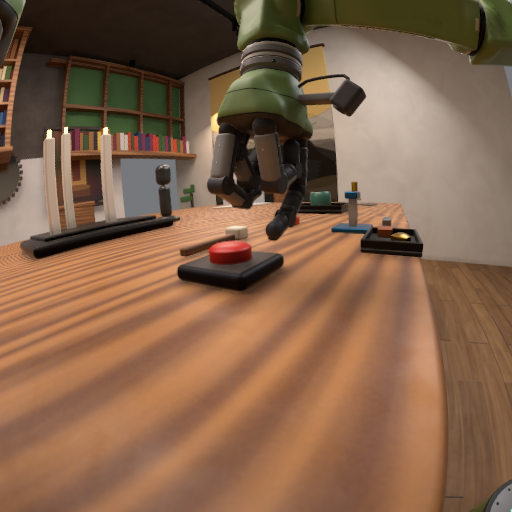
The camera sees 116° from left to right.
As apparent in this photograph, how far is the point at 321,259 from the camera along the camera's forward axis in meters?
0.351

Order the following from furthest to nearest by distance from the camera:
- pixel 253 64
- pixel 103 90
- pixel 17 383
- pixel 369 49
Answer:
1. pixel 103 90
2. pixel 369 49
3. pixel 253 64
4. pixel 17 383

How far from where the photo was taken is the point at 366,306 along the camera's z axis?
7.81 inches

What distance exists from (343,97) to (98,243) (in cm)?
76.2

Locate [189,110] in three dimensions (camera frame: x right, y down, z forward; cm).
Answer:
(-125.0, -273.6, 410.0)

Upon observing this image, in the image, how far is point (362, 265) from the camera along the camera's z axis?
1.016ft

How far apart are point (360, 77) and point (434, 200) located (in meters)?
1.857

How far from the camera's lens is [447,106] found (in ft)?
6.830

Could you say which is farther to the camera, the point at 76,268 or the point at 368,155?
the point at 368,155

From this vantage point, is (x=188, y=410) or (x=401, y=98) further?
(x=401, y=98)

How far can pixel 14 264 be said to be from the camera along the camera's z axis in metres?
0.474

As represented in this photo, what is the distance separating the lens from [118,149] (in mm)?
2961

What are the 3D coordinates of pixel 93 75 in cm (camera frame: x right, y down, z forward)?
(-249.0, -276.6, 260.1)

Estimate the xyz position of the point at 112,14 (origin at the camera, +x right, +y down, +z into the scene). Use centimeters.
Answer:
(-174.4, -293.5, 168.9)

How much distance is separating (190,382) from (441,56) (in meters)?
3.954

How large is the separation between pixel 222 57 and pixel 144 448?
487.7 centimetres

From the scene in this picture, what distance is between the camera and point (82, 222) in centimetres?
191.3

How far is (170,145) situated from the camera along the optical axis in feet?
12.304

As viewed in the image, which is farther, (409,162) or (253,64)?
(409,162)

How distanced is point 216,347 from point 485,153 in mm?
3591

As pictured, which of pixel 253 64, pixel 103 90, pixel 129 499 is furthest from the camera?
pixel 103 90

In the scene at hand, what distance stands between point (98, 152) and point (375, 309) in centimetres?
359.0

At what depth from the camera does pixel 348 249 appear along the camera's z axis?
399 millimetres
